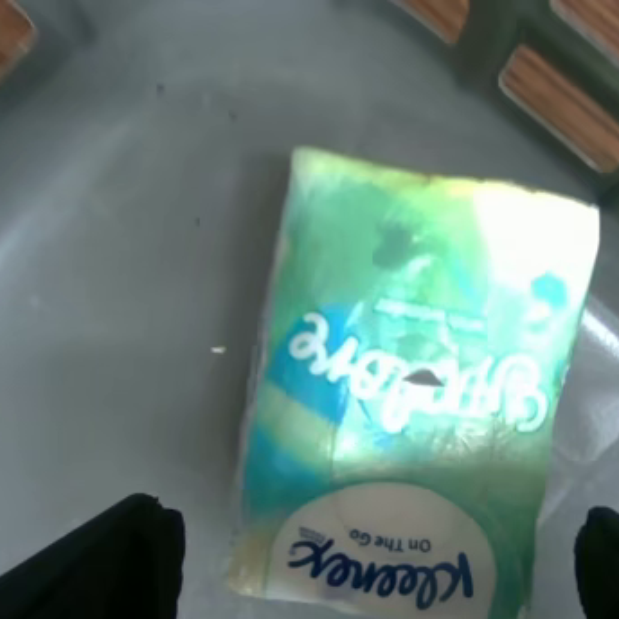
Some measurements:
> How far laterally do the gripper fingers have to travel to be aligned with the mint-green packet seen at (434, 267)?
right by 0.4 inches
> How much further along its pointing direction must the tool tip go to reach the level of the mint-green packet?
0.7 inches
